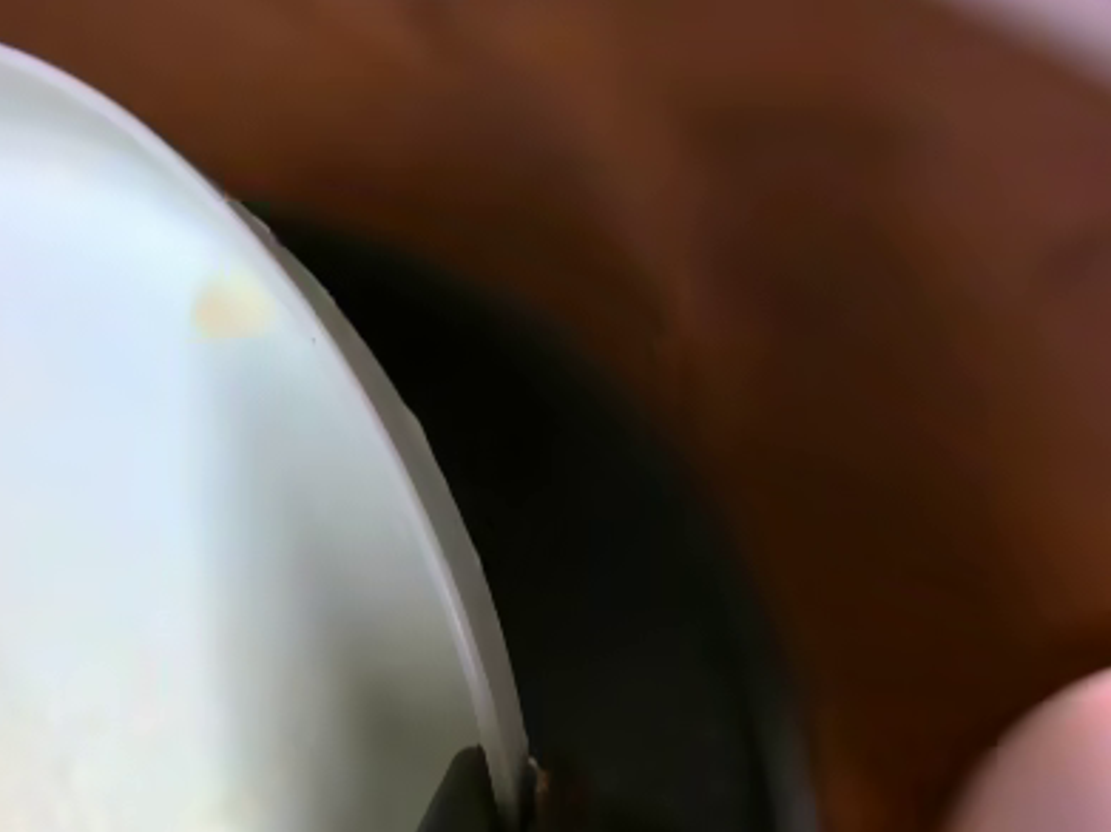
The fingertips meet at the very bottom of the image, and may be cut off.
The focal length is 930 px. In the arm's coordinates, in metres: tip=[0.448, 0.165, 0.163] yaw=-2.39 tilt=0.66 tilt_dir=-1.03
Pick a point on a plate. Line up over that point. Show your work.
Plate: pixel (208, 640)
Going straight down, the gripper lands at: (391, 735)
Error right in the picture ≈ -0.030 m
Error up in the picture ≈ 0.019 m
Picture right, in the arm's axes = (cos(yaw), sin(yaw)) = (cos(-2.39), sin(-2.39)) = (-0.731, -0.683)
Picture up, in the arm's axes = (-sin(yaw), cos(yaw)) = (0.683, -0.731)
Move = error right × picture right + error up × picture up = -0.030 × (-0.731, -0.683) + 0.019 × (0.683, -0.731) = (0.035, 0.007) m
New position = tip + move = (0.448, 0.165) + (0.035, 0.007) = (0.483, 0.172) m
Length of the move = √(0.035² + 0.007²) = 0.036 m
Lined up already (within 0.02 m)? 0.036 ≥ 0.02, so no
